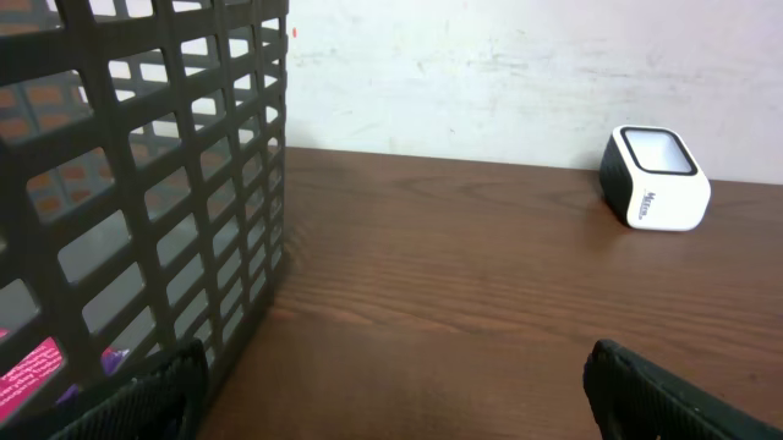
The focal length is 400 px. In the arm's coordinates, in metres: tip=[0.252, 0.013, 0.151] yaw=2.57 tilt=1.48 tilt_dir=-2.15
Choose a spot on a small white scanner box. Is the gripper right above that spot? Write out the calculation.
Small white scanner box: pixel (653, 179)
Spot straight below the gripper: below the image
Offset right in the image ≈ 0.288 m
Offset up in the image ≈ 0.325 m
Image right, in the arm's axes = (cos(yaw), sin(yaw)) = (cos(2.57), sin(2.57)) = (-0.841, 0.541)
Image up, in the arm's axes = (-sin(yaw), cos(yaw)) = (-0.541, -0.841)
Move = offset right × image right + offset up × image up = 0.288 × (-0.841, 0.541) + 0.325 × (-0.541, -0.841) = (-0.418, -0.118) m
Goal = tip + move = (0.252, 0.013) + (-0.418, -0.118) = (-0.166, -0.105) m
Distance to move = √((-0.418)² + (-0.118)²) = 0.434 m
Lined up (within 0.02 m)? 0.434 ≥ 0.02, so no
